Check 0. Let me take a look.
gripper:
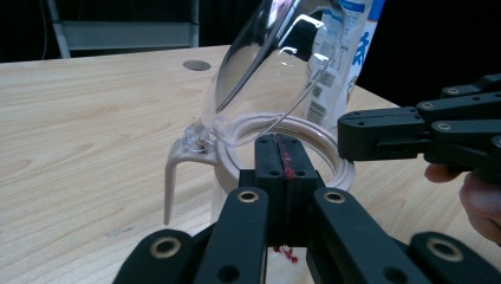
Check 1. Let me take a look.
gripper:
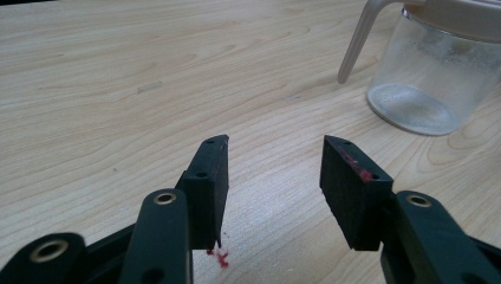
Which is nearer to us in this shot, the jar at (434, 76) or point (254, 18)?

The jar at (434, 76).

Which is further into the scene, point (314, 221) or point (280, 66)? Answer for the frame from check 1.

Point (280, 66).

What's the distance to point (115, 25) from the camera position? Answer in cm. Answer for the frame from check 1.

31.4 cm.

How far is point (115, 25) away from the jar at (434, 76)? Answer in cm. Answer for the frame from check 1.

33.9 cm.

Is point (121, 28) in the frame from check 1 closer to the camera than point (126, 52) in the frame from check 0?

Yes.

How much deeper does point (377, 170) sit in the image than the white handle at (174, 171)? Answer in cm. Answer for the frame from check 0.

14.7 cm.

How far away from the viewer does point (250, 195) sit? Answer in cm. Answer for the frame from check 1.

15.2 cm.

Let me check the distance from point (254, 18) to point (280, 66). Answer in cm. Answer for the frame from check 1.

13.9 cm.

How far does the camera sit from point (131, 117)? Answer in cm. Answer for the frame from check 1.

19.6 cm.

